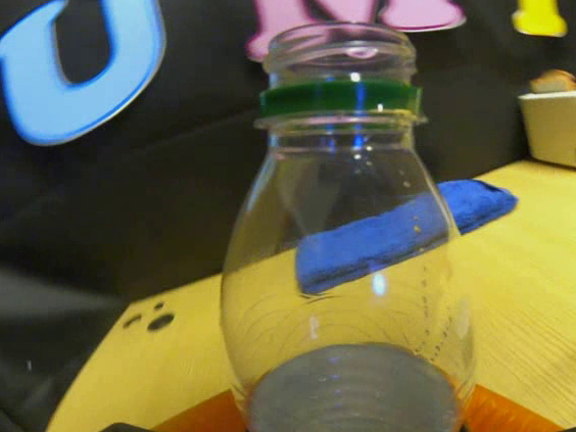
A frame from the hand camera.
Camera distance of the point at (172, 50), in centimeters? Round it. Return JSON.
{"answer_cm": 37}

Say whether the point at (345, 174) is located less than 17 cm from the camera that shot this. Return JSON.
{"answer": true}

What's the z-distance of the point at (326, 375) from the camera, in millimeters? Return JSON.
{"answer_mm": 69}

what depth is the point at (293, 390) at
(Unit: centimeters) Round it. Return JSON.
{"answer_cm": 7}

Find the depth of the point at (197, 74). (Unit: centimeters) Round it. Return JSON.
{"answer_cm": 39}

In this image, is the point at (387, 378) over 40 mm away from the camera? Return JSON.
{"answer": true}

